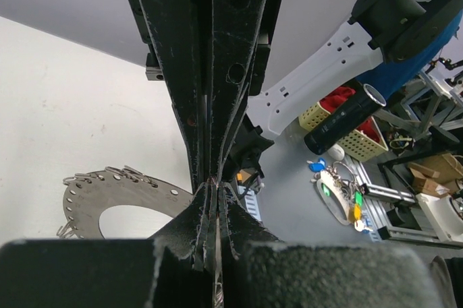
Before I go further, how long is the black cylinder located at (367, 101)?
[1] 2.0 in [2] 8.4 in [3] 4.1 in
[2]
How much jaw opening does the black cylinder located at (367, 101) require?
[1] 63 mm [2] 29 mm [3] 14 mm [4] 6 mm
[1]
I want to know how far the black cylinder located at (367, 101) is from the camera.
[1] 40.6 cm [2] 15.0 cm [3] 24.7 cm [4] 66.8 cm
[4]
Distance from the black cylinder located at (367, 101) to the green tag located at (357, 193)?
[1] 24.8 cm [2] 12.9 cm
[1]
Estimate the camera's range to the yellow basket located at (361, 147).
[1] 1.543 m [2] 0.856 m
[2]
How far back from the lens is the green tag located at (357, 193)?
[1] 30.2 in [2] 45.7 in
[1]
